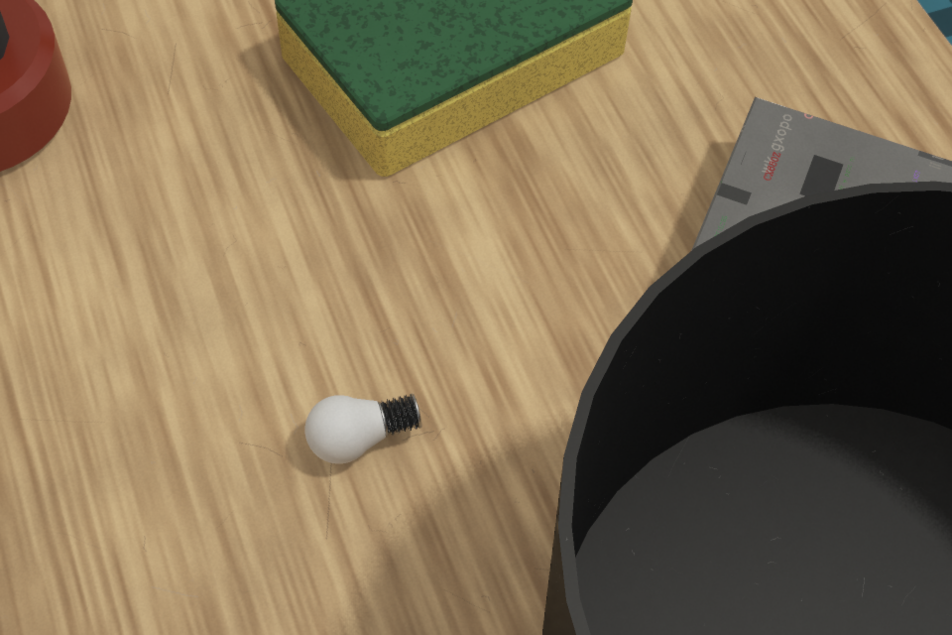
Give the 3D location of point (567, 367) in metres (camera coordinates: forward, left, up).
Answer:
(0.458, -0.031, -0.017)

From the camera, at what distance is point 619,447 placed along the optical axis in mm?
396

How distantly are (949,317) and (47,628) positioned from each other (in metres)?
0.282

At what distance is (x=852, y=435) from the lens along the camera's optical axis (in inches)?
17.43

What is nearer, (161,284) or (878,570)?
(878,570)

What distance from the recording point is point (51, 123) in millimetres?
494

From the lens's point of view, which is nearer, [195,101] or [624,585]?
[624,585]

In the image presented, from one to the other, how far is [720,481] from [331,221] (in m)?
0.164

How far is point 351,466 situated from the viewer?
436 mm

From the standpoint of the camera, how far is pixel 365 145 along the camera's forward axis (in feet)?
1.613

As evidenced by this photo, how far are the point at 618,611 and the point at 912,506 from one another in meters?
0.101

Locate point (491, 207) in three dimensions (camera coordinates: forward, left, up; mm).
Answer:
(492, -6, 39)

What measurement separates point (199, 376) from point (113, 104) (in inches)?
4.91

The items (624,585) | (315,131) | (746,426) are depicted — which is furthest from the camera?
(315,131)

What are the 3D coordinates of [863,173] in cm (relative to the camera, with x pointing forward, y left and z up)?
(47.2, -13.4, 5.0)

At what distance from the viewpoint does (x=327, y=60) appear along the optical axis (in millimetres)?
484

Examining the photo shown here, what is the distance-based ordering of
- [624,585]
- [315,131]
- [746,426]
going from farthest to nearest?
[315,131]
[746,426]
[624,585]

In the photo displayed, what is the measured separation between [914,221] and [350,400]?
176 millimetres

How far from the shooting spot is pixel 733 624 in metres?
0.408

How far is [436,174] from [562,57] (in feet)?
0.211

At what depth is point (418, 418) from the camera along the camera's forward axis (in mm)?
430

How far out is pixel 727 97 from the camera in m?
0.523
